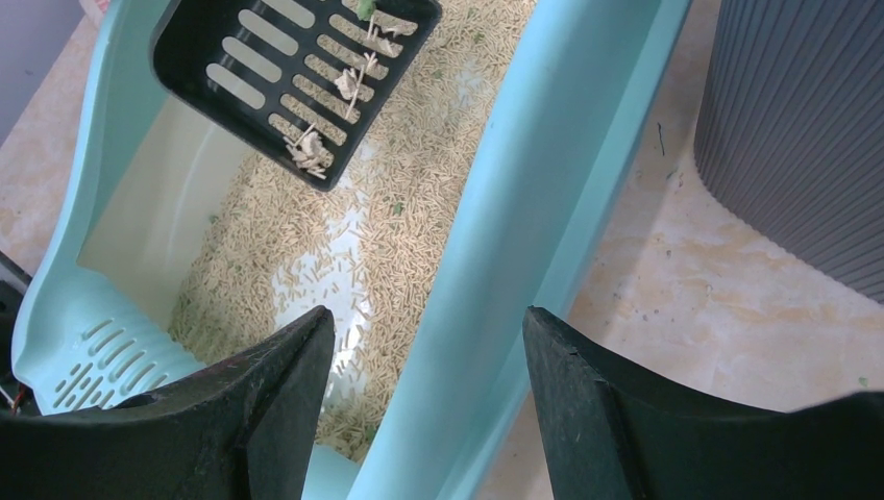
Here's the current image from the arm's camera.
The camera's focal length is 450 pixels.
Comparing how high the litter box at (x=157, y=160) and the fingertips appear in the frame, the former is higher.
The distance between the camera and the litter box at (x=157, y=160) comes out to 34.5cm.
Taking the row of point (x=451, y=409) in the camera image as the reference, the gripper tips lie above it.
